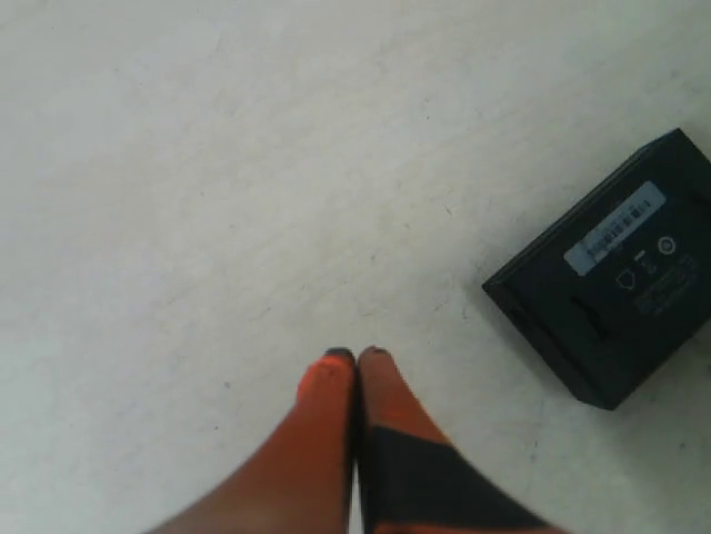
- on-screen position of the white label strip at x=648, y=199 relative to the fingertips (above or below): Above.
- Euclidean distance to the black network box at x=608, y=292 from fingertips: 0.093 metres.
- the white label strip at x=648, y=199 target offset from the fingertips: 0.091 metres to the right, 0.023 metres up and 0.067 metres forward.
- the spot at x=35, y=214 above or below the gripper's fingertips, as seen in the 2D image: Above.
